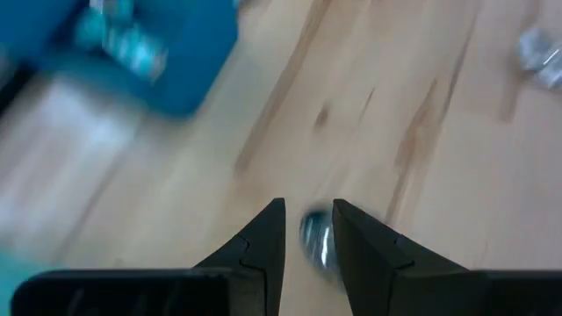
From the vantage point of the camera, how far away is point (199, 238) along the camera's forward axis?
20.2 cm

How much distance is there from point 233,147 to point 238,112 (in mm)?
31

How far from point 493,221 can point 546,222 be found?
3.1 centimetres

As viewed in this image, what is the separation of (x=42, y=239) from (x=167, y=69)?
16.7 cm

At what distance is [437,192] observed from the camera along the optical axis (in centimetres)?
19.1

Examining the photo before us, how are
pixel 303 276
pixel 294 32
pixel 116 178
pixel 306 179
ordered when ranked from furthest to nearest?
pixel 294 32 > pixel 116 178 > pixel 306 179 > pixel 303 276

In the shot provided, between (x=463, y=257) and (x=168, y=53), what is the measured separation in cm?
22.4

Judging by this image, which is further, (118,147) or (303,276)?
(118,147)

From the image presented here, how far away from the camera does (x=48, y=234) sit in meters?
0.218

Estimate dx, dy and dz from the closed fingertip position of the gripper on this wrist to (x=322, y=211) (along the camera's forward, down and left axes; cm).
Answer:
(8.7, 1.6, -1.7)

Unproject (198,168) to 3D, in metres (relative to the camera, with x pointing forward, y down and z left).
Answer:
(0.220, 0.006, 0.065)

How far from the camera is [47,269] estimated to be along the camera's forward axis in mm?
208

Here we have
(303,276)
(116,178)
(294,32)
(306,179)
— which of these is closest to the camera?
(303,276)

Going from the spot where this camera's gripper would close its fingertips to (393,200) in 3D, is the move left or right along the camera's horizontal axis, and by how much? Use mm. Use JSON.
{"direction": "right", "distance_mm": 65}

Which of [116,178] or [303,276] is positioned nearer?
[303,276]

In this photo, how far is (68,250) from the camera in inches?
8.32

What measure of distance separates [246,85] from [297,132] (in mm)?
62

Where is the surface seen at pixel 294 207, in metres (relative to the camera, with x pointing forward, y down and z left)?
(0.201, 0.033, -0.008)

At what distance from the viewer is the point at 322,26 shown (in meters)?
0.250

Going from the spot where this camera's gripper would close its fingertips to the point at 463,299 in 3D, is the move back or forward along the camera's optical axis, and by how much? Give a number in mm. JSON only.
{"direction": "back", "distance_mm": 69}

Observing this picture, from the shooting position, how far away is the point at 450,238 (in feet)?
0.593

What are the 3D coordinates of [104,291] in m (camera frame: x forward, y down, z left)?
(0.035, 0.016, 0.022)

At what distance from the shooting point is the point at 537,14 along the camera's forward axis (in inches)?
8.91

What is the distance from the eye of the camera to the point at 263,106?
0.758ft

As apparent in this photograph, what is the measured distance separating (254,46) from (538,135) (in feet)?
0.746

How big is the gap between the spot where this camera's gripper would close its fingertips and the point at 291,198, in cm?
9.4

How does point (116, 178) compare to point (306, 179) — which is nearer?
point (306, 179)
